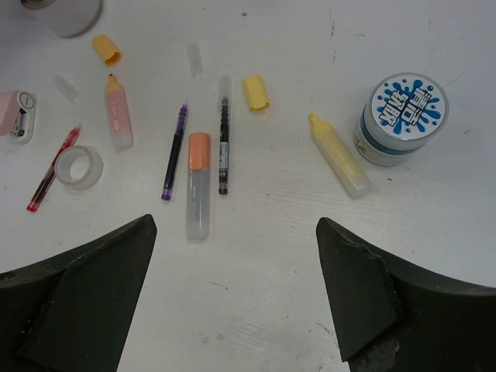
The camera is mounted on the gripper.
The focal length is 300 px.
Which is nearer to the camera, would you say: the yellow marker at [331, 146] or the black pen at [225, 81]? The yellow marker.
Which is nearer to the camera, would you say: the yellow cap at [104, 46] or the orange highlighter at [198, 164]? The orange highlighter.
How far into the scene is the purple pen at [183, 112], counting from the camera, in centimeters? 35.7 centimeters.
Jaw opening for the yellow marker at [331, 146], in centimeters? 2.2 centimeters.
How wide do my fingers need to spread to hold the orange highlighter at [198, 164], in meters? 0.024 meters.
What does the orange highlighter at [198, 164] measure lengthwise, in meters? 0.118 meters.
